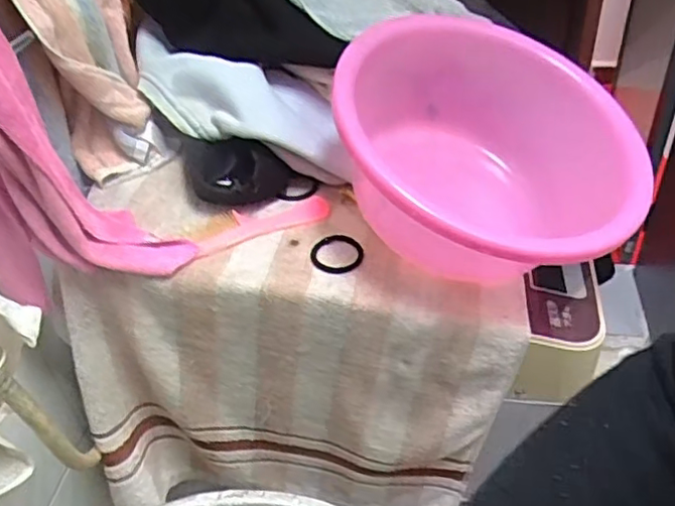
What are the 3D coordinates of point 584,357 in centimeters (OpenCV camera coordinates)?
(25.2, 10.6, 65.4)

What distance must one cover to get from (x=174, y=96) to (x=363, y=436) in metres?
0.458

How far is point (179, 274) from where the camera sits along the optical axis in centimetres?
65.8

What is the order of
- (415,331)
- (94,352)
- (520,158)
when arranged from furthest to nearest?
(520,158) → (94,352) → (415,331)

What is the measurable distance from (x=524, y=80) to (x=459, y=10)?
153 millimetres

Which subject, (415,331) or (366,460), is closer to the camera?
(415,331)

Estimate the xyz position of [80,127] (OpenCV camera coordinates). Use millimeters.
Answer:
(-295, -144, 736)

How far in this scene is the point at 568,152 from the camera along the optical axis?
78.2 cm

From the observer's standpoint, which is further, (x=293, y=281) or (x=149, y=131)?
(x=149, y=131)

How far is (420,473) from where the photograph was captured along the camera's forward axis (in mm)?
802

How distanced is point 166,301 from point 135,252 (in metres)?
0.060

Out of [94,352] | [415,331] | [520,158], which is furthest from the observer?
[520,158]

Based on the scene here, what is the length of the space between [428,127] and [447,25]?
0.119 meters

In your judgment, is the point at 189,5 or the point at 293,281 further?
the point at 189,5

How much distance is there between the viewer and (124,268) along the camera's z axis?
0.646m

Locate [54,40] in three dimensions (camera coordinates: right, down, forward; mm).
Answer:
(-285, -214, 647)

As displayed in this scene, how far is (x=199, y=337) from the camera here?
69.6 cm

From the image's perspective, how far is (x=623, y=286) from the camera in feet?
5.726

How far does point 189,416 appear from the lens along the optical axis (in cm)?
77.2

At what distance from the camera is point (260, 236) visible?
714 millimetres

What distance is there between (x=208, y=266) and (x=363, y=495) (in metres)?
0.397

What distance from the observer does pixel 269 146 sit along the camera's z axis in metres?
0.735

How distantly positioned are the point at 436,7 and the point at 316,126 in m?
0.215
